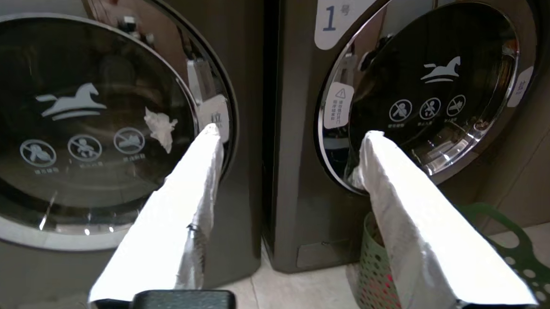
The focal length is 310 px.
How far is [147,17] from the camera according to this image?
0.45 meters

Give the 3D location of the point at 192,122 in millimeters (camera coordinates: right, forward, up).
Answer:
(-158, 580, 61)

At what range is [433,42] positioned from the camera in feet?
2.00

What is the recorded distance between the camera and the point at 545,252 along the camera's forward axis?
3.488 feet

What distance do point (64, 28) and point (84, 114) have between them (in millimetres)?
139

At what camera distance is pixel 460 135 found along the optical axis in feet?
2.59

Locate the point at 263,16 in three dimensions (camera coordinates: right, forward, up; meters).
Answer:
(-0.021, 0.536, 0.239)

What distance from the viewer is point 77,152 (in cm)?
53.5

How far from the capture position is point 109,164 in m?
0.57

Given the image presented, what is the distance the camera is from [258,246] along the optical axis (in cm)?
89.0

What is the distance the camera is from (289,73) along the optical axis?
583 mm

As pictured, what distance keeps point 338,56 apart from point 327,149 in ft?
0.67

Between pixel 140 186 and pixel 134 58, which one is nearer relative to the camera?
pixel 134 58

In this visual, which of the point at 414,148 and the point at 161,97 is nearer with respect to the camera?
the point at 161,97

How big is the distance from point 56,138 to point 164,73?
0.22 meters

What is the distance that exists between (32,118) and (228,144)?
13.15 inches

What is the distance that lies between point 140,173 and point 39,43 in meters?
0.28

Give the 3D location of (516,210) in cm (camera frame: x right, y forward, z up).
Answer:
(82.0, 106.3, -19.2)

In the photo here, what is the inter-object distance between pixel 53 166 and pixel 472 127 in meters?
0.94

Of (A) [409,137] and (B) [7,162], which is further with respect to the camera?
(A) [409,137]

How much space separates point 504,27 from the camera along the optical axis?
2.089 feet
